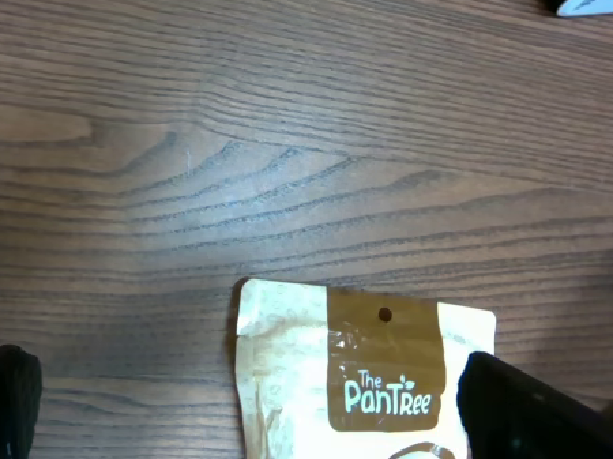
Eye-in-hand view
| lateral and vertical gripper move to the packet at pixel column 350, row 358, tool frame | Right 5.1 centimetres; down 8.4 centimetres |
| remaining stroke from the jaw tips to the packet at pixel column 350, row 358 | 9.0 centimetres |
